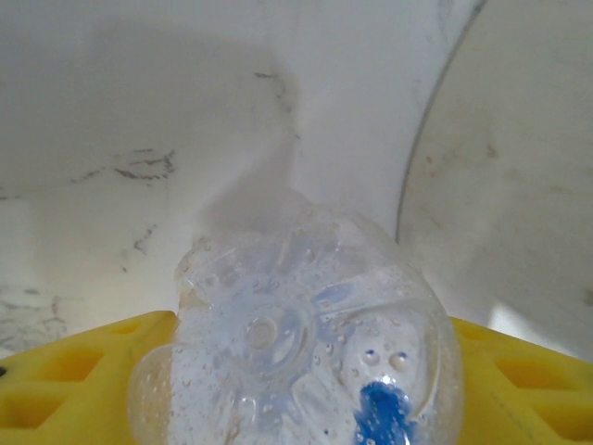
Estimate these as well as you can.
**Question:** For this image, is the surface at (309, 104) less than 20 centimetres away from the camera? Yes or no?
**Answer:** Yes

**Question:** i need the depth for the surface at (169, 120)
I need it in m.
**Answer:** I'd estimate 0.082 metres.

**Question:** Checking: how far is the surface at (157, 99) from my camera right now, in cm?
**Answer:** Roughly 7.8 centimetres.

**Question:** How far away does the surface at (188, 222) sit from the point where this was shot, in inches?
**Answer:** Maybe 3.8 inches.

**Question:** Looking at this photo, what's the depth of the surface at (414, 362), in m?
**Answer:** That's 0.066 metres.

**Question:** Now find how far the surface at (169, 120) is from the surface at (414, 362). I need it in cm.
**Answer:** About 7.2 centimetres apart.

